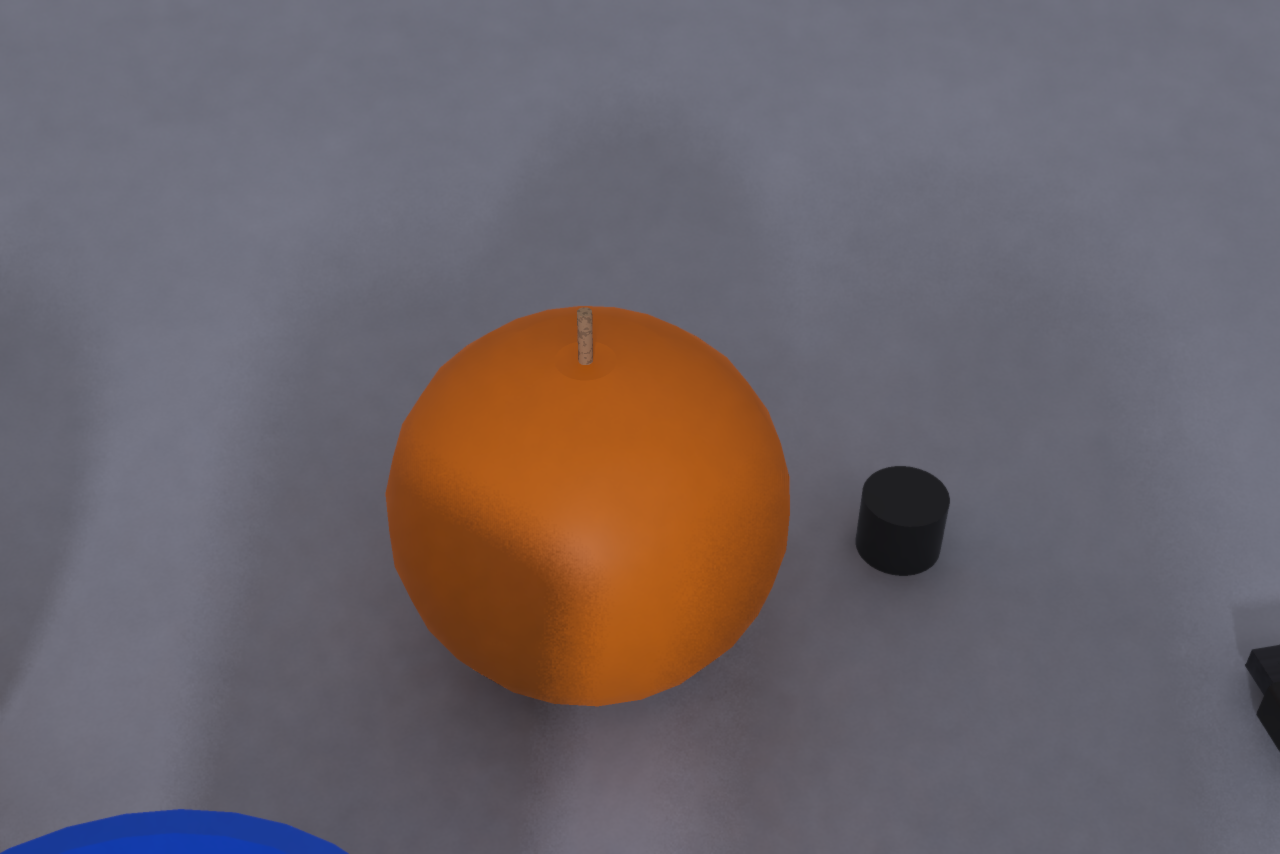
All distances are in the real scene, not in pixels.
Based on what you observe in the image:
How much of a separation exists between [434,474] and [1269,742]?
6.29 inches

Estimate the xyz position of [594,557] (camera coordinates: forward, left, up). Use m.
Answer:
(0.241, 0.007, -0.021)

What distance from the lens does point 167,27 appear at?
1.586 ft

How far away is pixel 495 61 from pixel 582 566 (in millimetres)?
266

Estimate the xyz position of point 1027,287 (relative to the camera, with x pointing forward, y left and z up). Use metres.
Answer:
(0.382, -0.097, 0.035)

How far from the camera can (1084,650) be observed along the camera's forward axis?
29.5 centimetres

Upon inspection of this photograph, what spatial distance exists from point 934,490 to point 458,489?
0.351 feet

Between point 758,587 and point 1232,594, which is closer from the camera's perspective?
point 758,587

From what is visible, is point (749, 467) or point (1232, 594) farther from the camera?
point (1232, 594)

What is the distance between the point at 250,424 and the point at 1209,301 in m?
0.23

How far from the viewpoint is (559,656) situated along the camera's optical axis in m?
0.25

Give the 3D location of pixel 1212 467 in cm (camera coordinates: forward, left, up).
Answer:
(33.3, -12.5, -0.9)

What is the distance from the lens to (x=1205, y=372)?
14.08 inches

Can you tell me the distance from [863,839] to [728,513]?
6.4 centimetres

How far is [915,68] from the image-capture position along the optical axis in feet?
1.53

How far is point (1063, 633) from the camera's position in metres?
0.30

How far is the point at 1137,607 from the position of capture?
0.30m

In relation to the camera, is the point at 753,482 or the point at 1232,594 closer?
the point at 753,482

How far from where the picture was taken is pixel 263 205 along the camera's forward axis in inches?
16.07

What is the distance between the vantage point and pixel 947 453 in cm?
33.6
